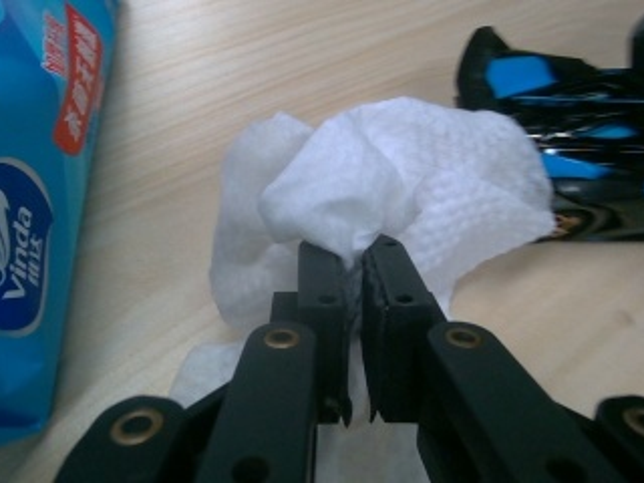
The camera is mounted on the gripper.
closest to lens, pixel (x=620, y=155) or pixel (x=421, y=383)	Pixel (x=421, y=383)
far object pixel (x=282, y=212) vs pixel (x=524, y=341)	Pixel (x=524, y=341)
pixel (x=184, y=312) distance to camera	123 millimetres
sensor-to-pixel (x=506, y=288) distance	142 millimetres
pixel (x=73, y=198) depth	114 millimetres
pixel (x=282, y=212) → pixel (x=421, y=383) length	40 millimetres
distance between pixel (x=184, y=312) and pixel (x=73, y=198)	43 millimetres
